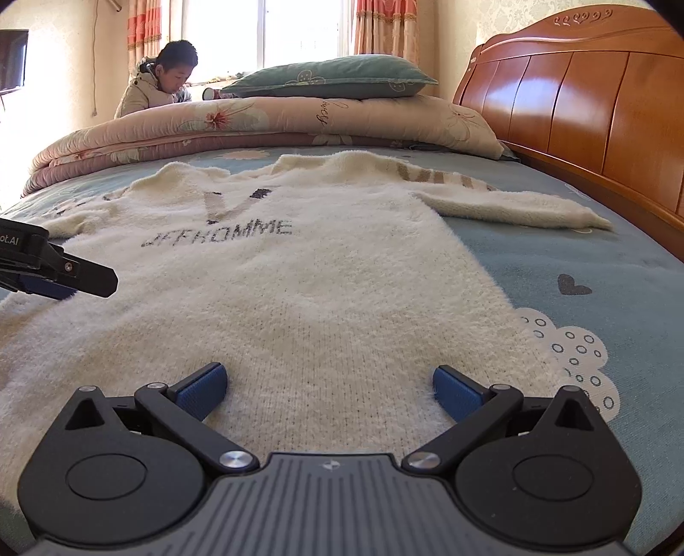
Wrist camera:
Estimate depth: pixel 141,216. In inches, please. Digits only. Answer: 13.5
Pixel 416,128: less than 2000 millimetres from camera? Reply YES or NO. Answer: YES
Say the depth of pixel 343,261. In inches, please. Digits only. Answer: 9.2
